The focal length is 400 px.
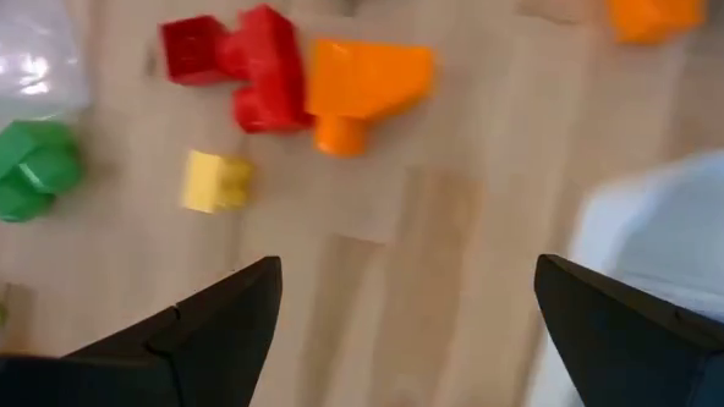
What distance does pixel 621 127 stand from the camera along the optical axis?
0.690 feet

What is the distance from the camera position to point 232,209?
0.825ft

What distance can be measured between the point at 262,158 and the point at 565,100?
0.588 feet

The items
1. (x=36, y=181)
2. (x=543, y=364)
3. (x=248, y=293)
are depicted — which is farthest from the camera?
(x=36, y=181)

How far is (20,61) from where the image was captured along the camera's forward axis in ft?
0.88

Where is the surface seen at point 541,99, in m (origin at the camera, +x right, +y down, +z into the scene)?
(0.100, -0.058, 0.216)

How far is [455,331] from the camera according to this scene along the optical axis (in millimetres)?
234

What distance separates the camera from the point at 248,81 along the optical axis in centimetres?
23.3

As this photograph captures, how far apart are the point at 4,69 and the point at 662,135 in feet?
1.35

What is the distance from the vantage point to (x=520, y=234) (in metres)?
0.22

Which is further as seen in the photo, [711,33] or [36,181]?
[36,181]

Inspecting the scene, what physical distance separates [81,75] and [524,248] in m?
0.30

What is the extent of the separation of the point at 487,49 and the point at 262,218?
0.17m

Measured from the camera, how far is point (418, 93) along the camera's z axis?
0.20 metres

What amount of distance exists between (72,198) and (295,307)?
0.17m

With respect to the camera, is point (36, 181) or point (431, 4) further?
point (36, 181)

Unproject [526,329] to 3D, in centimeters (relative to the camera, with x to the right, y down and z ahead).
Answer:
(9.6, 7.3, 22.7)

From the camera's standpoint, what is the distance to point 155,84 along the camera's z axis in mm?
254

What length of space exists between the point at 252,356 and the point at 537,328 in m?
0.19

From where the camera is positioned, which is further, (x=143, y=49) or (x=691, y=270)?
(x=143, y=49)

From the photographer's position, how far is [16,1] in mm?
266

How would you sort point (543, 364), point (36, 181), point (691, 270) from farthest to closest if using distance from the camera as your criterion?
point (36, 181)
point (543, 364)
point (691, 270)

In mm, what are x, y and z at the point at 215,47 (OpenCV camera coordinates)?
(-82, -88, 225)
